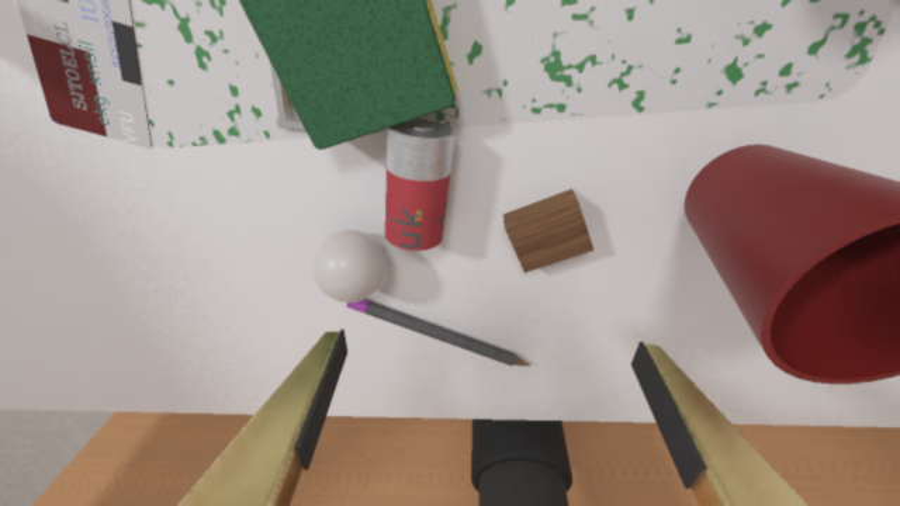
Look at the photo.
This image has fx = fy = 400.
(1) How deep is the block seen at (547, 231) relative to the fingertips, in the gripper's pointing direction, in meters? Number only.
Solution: 0.107
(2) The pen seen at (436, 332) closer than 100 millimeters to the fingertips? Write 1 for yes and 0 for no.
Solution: 0
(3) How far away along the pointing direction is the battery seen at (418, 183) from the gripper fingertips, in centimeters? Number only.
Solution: 9.3
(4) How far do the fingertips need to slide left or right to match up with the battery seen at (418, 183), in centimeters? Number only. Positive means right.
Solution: -3.1
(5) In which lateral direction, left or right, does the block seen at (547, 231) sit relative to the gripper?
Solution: right
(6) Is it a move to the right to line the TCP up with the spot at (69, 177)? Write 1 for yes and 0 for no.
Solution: 0
